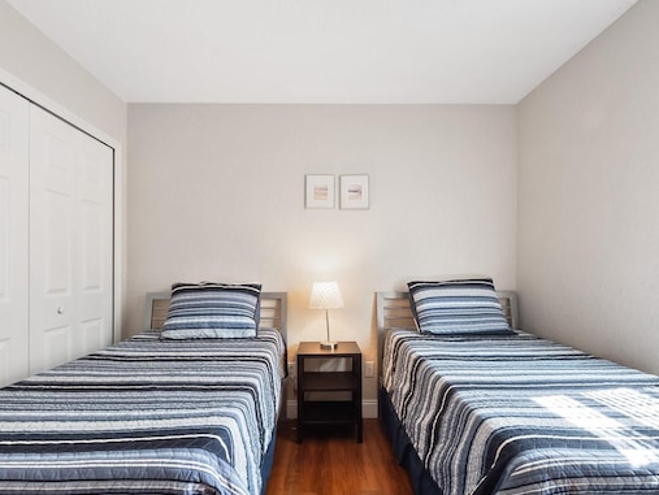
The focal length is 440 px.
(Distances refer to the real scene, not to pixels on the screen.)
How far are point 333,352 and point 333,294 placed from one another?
40cm

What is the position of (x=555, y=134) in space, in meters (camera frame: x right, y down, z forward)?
(1.47, -0.73, 2.88)

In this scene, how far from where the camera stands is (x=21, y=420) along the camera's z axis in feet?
4.49

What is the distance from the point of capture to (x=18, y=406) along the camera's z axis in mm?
1523

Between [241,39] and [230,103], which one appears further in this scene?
[230,103]

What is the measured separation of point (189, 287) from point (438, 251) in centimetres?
187

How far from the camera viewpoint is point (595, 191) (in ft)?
8.04

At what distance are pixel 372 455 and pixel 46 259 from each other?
2.19 metres

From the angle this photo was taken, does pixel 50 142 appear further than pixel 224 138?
No

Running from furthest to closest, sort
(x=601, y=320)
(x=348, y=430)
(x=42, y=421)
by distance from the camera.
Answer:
(x=348, y=430) → (x=601, y=320) → (x=42, y=421)

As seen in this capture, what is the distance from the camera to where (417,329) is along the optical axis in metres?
3.12

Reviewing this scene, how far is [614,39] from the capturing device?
2.30m

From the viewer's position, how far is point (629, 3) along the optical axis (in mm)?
2129

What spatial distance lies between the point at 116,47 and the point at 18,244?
1219 millimetres

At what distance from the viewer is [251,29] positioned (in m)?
2.35

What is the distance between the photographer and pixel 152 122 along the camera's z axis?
3400 mm

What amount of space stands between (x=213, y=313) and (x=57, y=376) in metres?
1.10

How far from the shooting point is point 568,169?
2.73 metres

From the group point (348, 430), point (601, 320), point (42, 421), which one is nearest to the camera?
point (42, 421)

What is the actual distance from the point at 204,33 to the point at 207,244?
151 centimetres

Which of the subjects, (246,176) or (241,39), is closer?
(241,39)

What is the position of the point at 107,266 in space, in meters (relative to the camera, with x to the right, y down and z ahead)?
(-1.56, 0.14, 3.13)

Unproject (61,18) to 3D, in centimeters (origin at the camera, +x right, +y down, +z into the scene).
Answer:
(-134, -114, 228)
